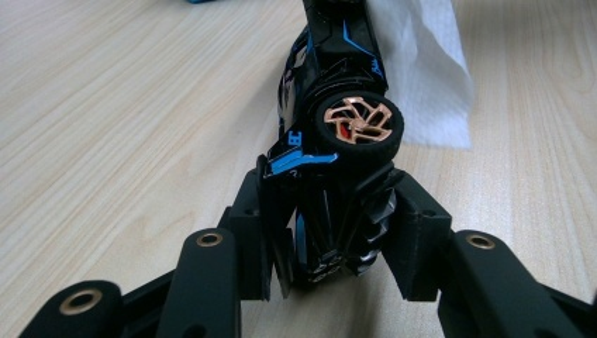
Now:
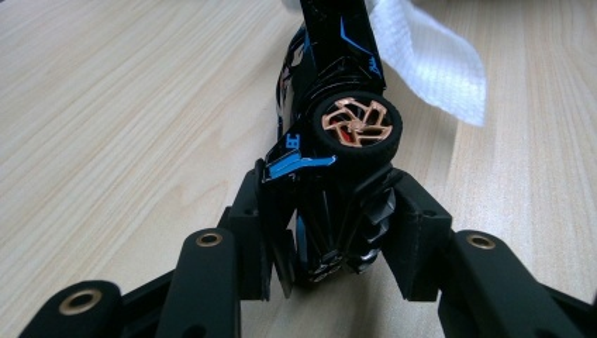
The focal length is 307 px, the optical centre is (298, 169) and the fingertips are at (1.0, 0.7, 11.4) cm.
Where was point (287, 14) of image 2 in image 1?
[270, 29]
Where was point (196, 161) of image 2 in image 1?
[162, 189]
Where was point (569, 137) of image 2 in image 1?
[551, 166]
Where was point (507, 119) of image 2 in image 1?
[489, 146]
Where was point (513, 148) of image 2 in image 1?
[494, 178]
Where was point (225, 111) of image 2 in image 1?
[197, 135]
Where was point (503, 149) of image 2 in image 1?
[484, 179]
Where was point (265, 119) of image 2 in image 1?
[237, 145]
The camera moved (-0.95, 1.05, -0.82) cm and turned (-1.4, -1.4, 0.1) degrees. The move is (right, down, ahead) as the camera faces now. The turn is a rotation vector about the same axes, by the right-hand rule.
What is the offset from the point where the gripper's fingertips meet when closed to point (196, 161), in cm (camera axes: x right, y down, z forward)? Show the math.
Match in image 1: (162, 189)
Lens distortion: small
With the camera's turn undone = (162, 189) rotated by (1.4, 1.4, -0.1) degrees = (171, 182)
Parallax in x = 171 - 196 = -25 px
Pixels from centre = 171 - 298 = -127 px
Depth = (focal length · move right - pixels from centre · move ahead) / parallax = (307 · (-0.95) - (-127) · (-0.82)) / (-25) = (-291.65 - 104.14) / (-25) = -395.79 / (-25) = 15.8 cm
Right of the camera = (x - centre x) · depth / focal length = (196 - 298) · 15.8 / 307 = -5.2 cm
Down from the camera = (y - centre y) · depth / focal length = (161 - 169) · 15.8 / 307 = -0.4 cm
From the fingertips = (right, down, depth) - fingertips = (-5.2, -0.4, 15.8) - (1.0, 0.7, 11.4) = (-6.2, -1.1, 4.4) cm
Between the fingers? no
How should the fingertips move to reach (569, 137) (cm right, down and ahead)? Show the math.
Match in image 1: (551, 166)
Lens distortion: small
With the camera's turn undone = (551, 166) rotated by (1.4, 1.4, -0.1) degrees = (564, 158)
Parallax in y = 158 - 137 = 21 px
Pixels from centre = 158 - 169 = -11 px
Depth = (focal length · move down - pixels from centre · move ahead) / parallax = (307 · 1.05 - (-11) · (-0.82)) / 21 = (322.35 - 9.02) / 21 = 313.33 / 21 = 14.9 cm
Right of the camera ≈ 13.3 cm
Down from the camera ≈ -1.6 cm
From the fingertips = (right, down, depth) - fingertips = (13.3, -1.6, 14.9) - (1.0, 0.7, 11.4) = (12.3, -2.3, 3.5) cm
Between the fingers? no
